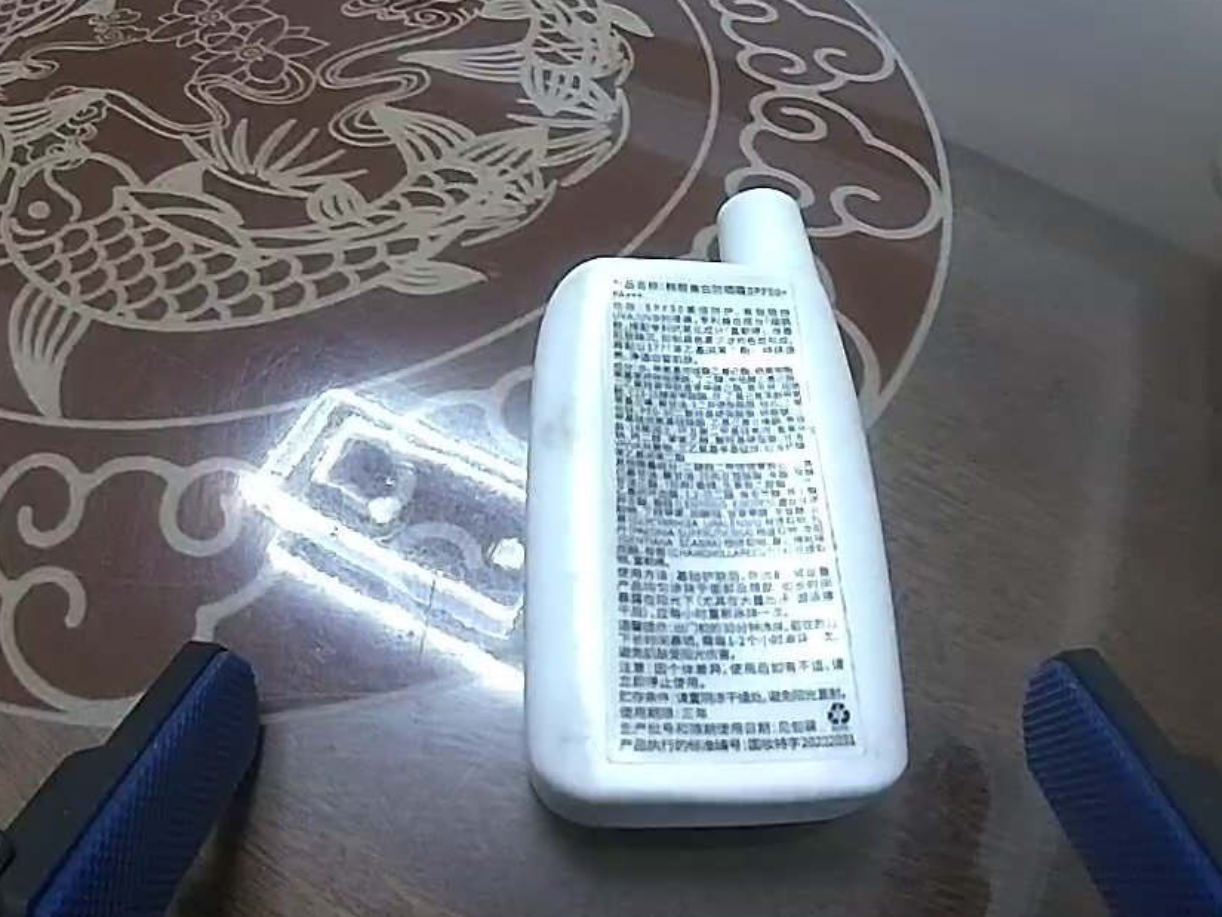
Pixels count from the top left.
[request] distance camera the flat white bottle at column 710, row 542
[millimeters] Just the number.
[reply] 119
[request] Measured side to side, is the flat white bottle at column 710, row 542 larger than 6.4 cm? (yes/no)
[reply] No
